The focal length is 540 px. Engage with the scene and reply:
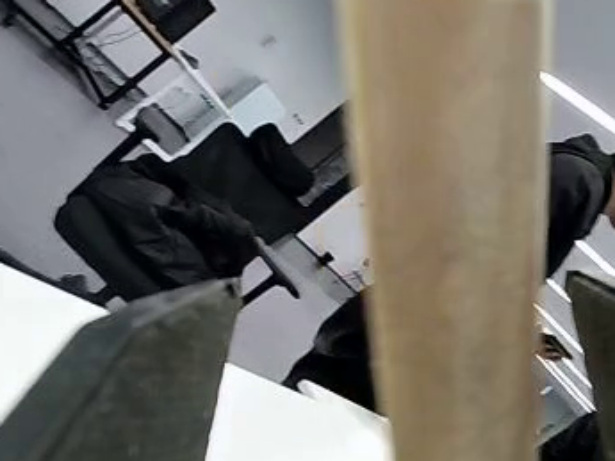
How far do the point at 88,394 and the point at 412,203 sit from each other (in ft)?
0.187

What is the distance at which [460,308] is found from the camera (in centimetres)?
9.1

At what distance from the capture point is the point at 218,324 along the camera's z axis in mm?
91

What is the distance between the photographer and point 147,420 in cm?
7.0

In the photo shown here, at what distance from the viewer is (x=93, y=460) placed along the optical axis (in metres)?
0.059

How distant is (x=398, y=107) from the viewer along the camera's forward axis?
89mm

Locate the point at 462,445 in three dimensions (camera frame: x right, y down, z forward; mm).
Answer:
(29, 41, 97)

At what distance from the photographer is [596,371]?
8.0 cm

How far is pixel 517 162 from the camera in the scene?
90mm

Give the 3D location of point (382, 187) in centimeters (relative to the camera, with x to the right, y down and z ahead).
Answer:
(1.3, -0.7, 9.3)

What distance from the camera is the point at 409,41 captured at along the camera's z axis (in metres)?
0.083

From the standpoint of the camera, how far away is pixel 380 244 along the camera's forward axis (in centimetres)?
9.3

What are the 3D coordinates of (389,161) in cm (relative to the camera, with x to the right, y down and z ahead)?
(1.4, -1.2, 9.2)
